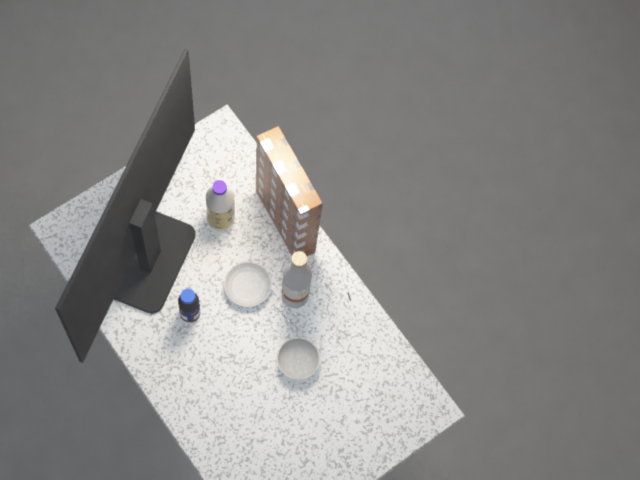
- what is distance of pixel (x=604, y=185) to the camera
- 3.64 meters.
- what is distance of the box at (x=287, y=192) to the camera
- 2.51 meters.
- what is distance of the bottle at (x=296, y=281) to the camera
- 2.56 meters.
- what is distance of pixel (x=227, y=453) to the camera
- 2.59 meters.
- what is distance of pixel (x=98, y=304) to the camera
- 2.47 meters.
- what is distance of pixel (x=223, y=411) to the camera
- 2.62 meters.
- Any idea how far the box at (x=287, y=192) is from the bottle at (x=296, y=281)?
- 0.19 meters.
